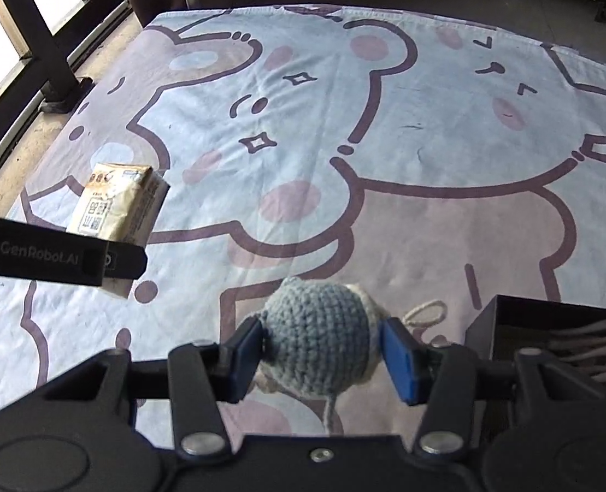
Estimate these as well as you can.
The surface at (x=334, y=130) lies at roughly 37.0 centimeters from the camera.
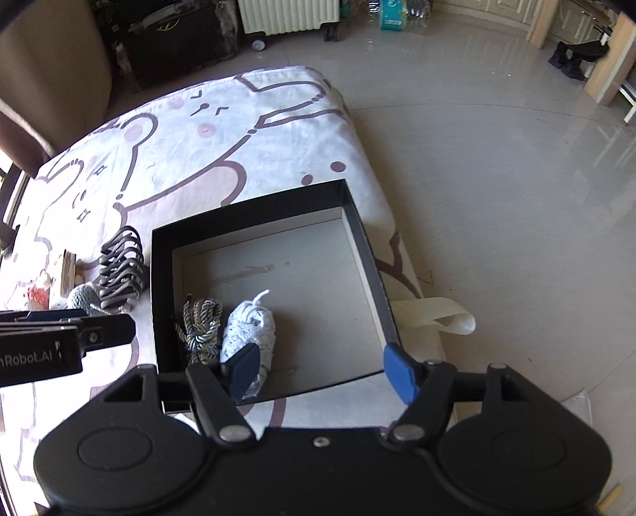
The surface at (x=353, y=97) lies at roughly 68.7 centimeters from the camera.
